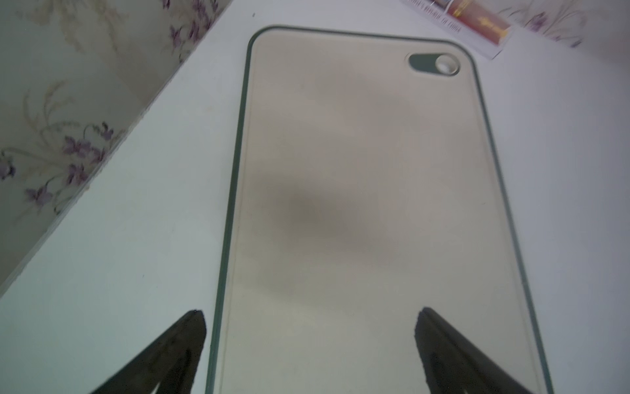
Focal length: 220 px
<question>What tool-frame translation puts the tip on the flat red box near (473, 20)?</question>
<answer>right 23.9 centimetres / up 15.6 centimetres / forward 33.7 centimetres</answer>
